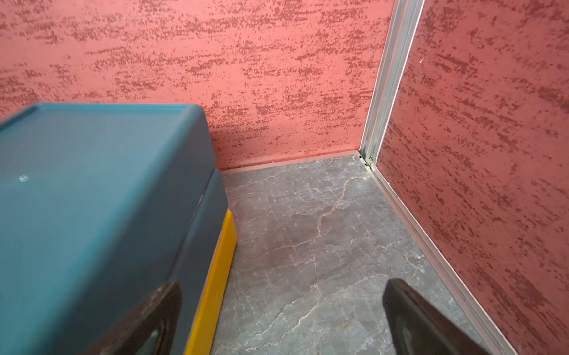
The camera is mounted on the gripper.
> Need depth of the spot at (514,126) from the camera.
It's about 26.0 centimetres away.
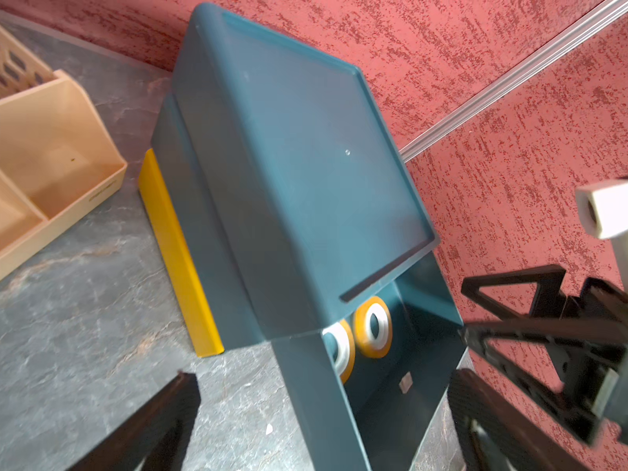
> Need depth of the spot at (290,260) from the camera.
It's about 15.2 centimetres away.
